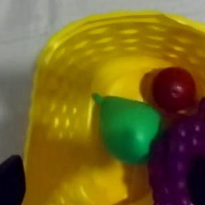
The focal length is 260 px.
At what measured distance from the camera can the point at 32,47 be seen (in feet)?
1.095

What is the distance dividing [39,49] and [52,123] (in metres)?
0.124

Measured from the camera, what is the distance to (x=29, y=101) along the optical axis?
0.335 m

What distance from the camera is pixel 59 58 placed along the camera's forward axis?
235 millimetres

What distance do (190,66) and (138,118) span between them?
0.080 m

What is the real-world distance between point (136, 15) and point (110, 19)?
23 mm

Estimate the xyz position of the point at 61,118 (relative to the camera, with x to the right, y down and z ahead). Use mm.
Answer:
(-43, 17, 272)

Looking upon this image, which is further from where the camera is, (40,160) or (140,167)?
(140,167)

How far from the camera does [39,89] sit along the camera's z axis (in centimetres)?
22.2

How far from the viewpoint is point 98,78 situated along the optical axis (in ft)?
0.991

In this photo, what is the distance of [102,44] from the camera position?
0.846 ft

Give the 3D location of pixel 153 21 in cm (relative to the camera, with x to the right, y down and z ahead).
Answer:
(4.5, -7.1, 21.6)

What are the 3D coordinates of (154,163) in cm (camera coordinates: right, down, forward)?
(5.2, 6.2, 25.4)

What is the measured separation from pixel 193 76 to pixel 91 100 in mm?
121

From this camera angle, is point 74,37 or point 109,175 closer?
point 74,37

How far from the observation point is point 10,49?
33.9 centimetres

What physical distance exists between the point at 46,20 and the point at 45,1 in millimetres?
28

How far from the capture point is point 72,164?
0.294 metres

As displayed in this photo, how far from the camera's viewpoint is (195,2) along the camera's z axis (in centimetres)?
29.8

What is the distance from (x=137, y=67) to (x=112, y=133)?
0.280 ft

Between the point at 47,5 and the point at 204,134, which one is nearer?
the point at 204,134
